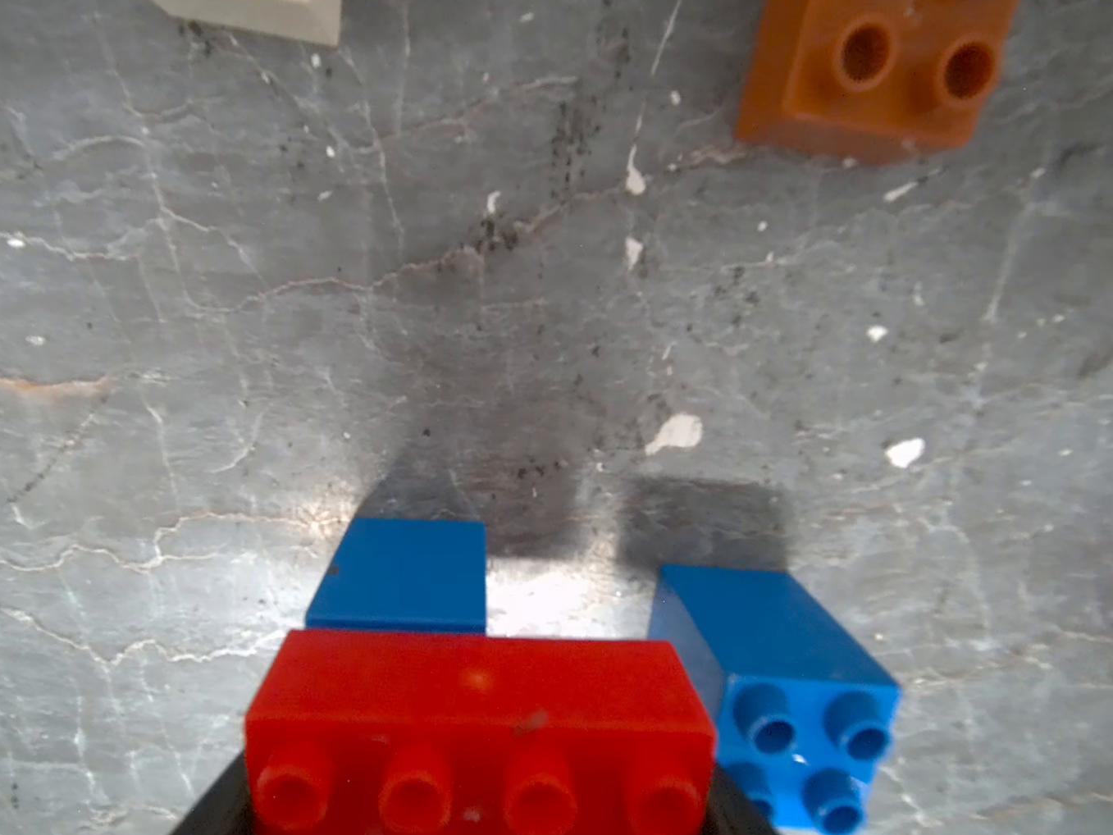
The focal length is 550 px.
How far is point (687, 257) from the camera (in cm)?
11.3
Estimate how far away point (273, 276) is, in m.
0.115
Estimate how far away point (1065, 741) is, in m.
0.146
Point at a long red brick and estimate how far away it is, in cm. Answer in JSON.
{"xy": [481, 722], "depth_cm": 7.5}
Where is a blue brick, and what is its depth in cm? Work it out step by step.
Position in the image: (403, 576)
Opposite edges: (326, 573), (486, 578)
Apparent size = √((486 − 326)² + (578 − 573)²) = 160 px
Real size ≈ 3.2 cm
Distance = focal length × real size / apparent size = 550 × 3.2 / 160 = 11.0 cm
